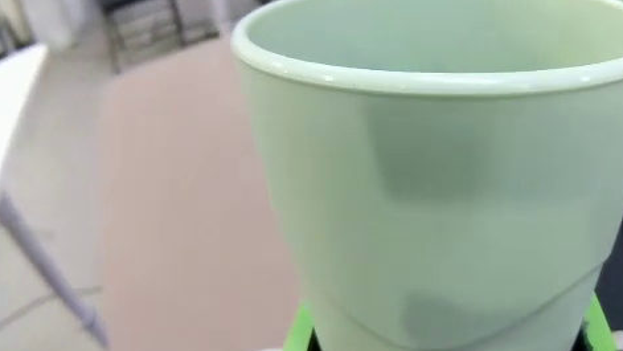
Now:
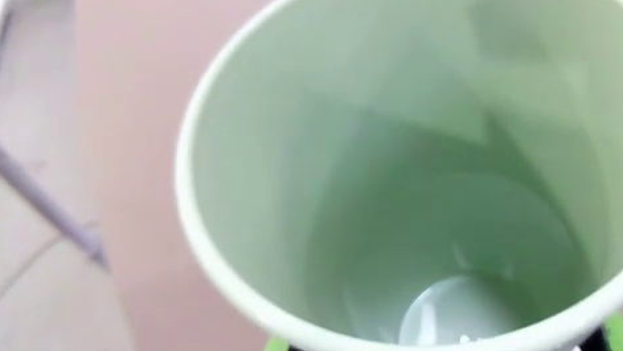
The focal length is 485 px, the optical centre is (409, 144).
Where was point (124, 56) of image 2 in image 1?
[143, 168]
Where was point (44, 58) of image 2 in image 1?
[65, 117]
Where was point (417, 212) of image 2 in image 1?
out of view
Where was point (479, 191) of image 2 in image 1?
out of view
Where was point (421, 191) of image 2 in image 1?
out of view
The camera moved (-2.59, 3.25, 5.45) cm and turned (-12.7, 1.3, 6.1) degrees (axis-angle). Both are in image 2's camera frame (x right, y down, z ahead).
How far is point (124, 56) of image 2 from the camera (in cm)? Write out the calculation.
Same point in image 1: (143, 168)
Lens distortion: too large to triangulate
Estimated depth ≈ 35.3 cm
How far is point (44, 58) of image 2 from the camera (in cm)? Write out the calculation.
Same point in image 1: (65, 117)
Lens distortion: too large to triangulate
Estimated depth ≈ 191.3 cm
